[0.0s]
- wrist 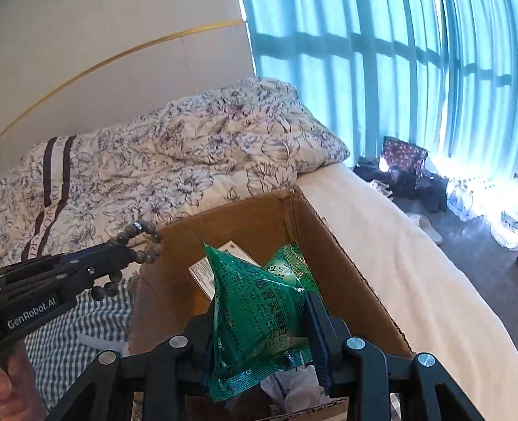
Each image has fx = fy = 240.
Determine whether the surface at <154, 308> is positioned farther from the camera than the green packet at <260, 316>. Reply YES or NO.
YES
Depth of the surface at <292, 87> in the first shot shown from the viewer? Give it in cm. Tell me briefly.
It's roughly 83.3 centimeters from the lens.
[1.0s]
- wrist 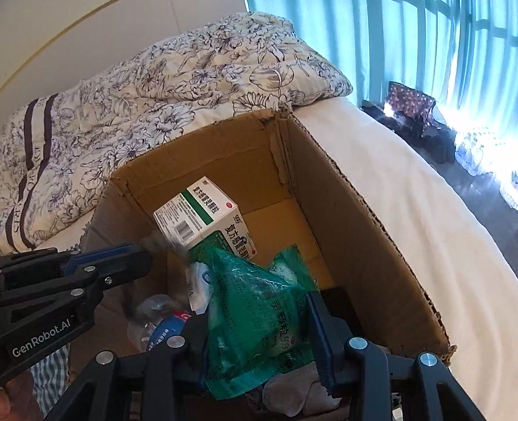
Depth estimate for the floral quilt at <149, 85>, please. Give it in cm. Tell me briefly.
Its depth is about 59.3 centimeters.
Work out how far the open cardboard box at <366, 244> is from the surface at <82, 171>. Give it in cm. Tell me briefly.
That's roughly 59.5 centimeters.
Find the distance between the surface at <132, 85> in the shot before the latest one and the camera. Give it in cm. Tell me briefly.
Roughly 98.6 centimeters from the viewpoint.
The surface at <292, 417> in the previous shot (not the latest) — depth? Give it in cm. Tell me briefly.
11.1 centimeters or so.
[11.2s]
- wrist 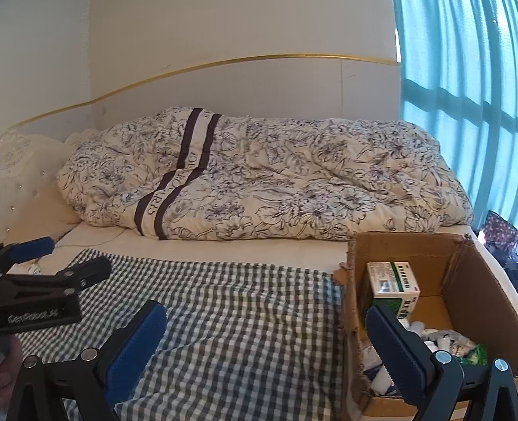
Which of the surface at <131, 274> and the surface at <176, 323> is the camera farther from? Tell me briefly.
That would be the surface at <131, 274>.
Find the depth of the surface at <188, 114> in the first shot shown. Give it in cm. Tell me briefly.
Somewhere near 72.5 centimeters.
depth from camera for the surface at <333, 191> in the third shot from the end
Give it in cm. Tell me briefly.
Depth: 56.1 centimeters.
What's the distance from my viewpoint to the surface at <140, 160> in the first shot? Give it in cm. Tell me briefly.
It's 74.6 centimeters away.
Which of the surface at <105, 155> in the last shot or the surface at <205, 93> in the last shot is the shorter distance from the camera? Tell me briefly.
The surface at <105, 155> in the last shot is closer to the camera.
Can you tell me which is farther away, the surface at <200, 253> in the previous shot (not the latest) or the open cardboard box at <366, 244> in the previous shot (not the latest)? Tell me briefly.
The surface at <200, 253> in the previous shot (not the latest) is further.
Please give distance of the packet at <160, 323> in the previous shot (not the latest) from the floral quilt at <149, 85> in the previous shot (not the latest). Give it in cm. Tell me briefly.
They're about 66.5 centimeters apart.
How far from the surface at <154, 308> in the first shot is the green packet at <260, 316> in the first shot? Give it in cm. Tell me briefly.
Around 21.1 centimeters, point to point.
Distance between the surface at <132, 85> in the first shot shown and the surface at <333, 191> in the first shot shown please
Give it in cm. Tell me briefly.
roughly 108.2 centimeters
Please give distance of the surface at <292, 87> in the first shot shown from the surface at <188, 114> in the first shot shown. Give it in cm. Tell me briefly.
Just about 39.3 centimeters.
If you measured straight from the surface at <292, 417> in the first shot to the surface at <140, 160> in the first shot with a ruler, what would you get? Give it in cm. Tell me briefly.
Best guess: 82.0 centimeters.
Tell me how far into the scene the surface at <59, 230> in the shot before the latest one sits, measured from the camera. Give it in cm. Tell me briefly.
I'd say 47.8 centimeters.
